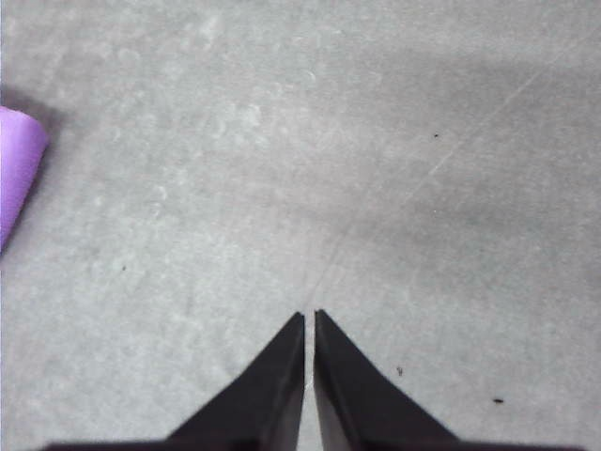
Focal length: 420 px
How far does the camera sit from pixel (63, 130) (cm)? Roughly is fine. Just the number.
33
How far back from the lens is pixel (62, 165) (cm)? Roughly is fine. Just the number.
33
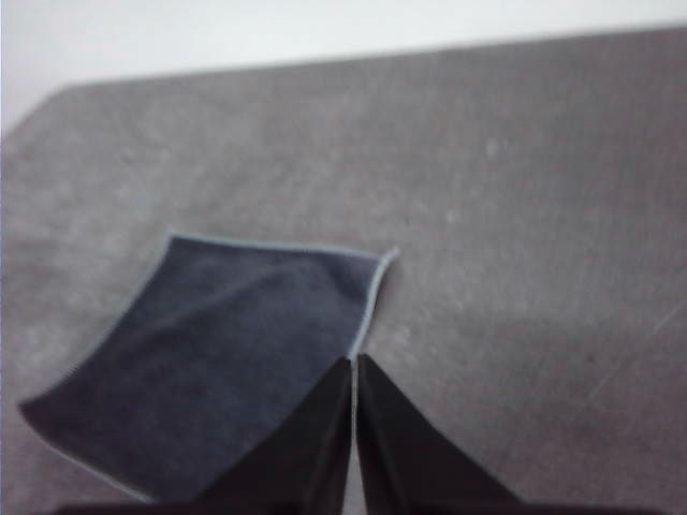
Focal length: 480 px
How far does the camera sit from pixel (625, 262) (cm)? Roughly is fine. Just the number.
35
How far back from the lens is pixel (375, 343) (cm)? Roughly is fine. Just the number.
37
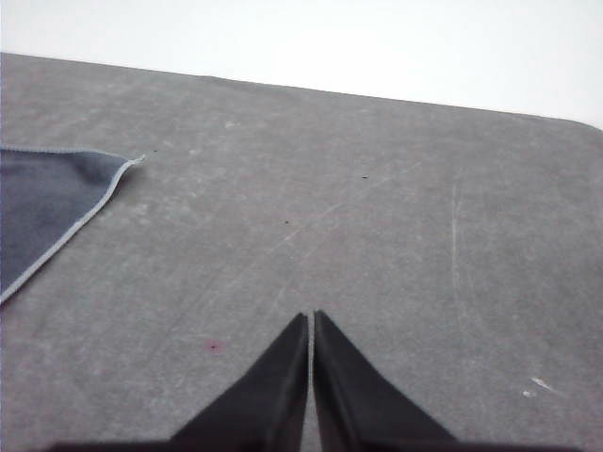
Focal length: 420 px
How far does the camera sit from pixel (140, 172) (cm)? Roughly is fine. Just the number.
42
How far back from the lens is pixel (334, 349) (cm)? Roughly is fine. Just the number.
10
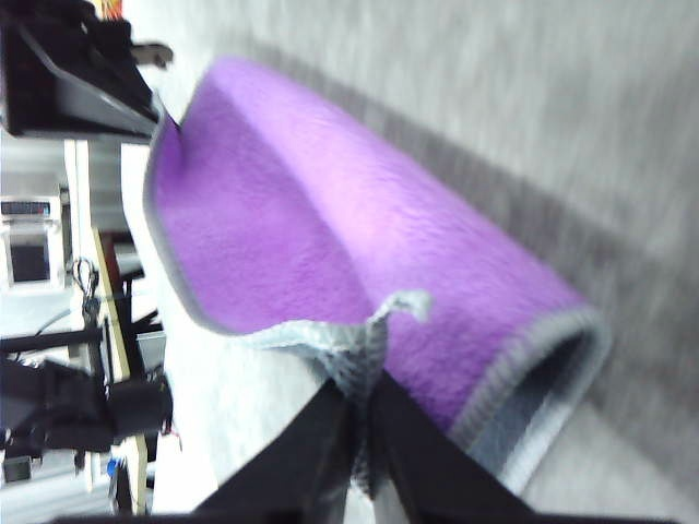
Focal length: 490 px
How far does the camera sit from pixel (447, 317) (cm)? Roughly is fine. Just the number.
13
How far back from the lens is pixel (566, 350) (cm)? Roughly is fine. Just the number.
12
